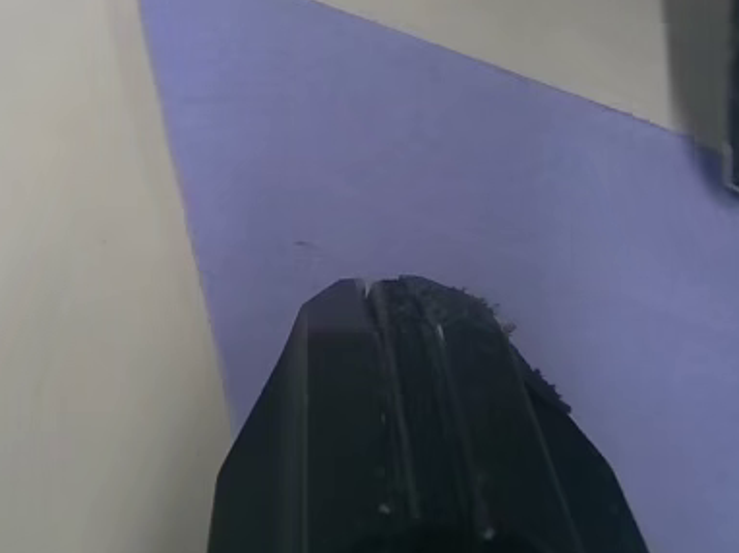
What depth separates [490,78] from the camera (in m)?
0.119

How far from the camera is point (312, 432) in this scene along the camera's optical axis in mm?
62

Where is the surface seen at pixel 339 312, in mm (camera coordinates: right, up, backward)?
(-3, -4, -78)

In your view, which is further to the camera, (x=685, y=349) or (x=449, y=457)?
(x=685, y=349)

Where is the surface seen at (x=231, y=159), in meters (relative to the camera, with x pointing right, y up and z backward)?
(-0.021, 0.018, -0.115)

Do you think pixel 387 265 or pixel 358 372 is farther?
pixel 387 265

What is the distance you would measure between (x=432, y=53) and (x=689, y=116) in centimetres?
4.0

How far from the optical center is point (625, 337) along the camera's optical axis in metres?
0.099

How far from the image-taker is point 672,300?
0.101 m

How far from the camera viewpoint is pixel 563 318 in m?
0.101

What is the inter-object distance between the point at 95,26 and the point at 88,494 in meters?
0.082

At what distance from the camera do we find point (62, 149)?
4.71 inches

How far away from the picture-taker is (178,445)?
0.096 m

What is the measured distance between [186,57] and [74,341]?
0.051 m

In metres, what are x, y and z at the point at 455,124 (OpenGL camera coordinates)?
(0.013, 0.023, -0.115)

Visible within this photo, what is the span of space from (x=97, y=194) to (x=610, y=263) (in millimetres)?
76

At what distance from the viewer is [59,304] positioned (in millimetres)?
107

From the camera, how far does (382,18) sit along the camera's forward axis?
0.125 m
